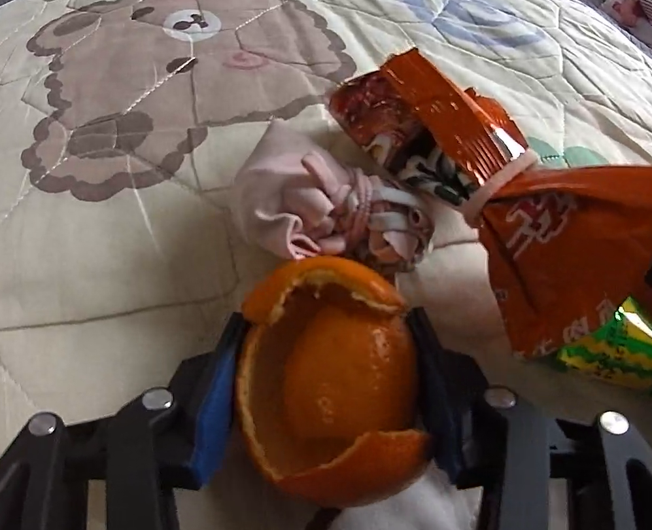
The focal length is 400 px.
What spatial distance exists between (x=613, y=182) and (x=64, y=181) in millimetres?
182

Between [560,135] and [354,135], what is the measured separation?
4.90 inches

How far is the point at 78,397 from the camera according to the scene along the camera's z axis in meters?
0.098

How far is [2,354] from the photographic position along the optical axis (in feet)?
0.324

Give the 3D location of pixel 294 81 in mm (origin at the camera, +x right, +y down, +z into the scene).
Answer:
(-15, -89, 181)

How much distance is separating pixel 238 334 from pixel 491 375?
0.077 m

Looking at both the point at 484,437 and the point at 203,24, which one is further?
the point at 203,24

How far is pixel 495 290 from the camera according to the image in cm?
11.1

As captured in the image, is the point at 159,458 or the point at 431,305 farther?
the point at 431,305

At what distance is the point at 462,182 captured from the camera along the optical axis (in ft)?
0.357

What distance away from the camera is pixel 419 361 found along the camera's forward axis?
9.8 cm

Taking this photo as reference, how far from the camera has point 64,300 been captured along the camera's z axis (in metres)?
0.112

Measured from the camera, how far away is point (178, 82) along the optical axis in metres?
0.174

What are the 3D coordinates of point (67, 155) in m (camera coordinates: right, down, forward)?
(-0.113, -0.045, 0.144)

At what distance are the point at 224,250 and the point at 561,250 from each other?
0.101 meters

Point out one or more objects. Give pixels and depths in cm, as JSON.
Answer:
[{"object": "cup-shaped orange peel", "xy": [327, 387], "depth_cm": 9.0}, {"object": "green wrapper", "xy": [628, 354], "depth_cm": 9.6}, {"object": "bear quilt", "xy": [65, 237], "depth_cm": 12.3}]

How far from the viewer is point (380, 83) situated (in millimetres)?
128

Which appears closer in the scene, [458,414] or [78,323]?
[458,414]
